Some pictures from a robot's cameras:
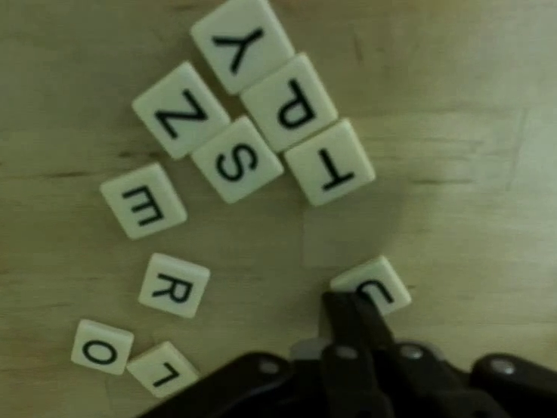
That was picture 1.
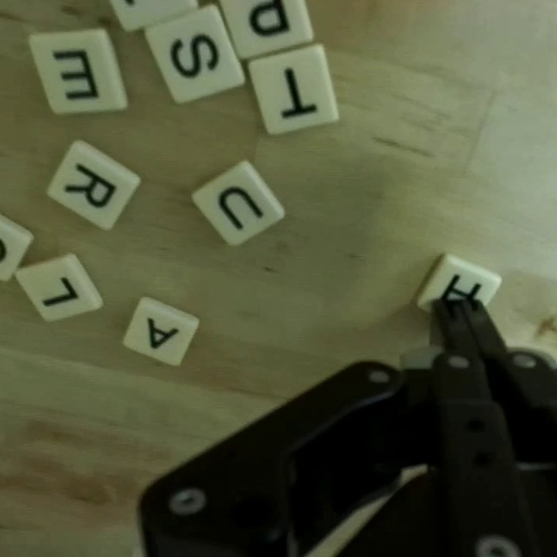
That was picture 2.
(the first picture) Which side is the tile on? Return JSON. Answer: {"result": "left"}
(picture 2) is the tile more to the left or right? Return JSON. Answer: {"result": "left"}
